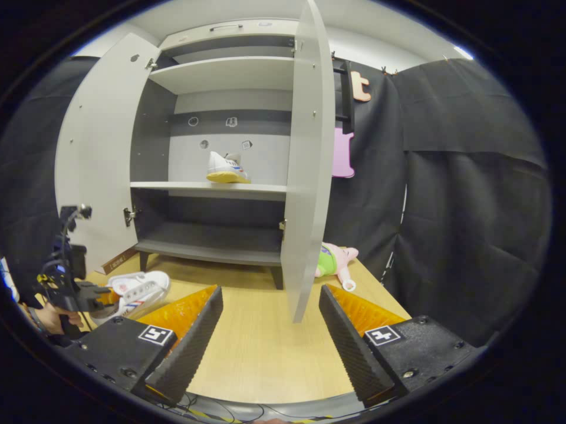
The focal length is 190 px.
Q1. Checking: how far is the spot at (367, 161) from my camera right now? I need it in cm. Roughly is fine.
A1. Roughly 95 cm.

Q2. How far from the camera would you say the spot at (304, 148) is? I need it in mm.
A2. Estimated at 277 mm.

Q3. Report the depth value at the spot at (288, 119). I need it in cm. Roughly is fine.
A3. Estimated at 65 cm.

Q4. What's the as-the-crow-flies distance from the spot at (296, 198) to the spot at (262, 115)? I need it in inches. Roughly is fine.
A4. Estimated: 20 in.

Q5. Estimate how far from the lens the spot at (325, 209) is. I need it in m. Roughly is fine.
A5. Around 0.21 m.

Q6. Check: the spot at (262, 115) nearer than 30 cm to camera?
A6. No

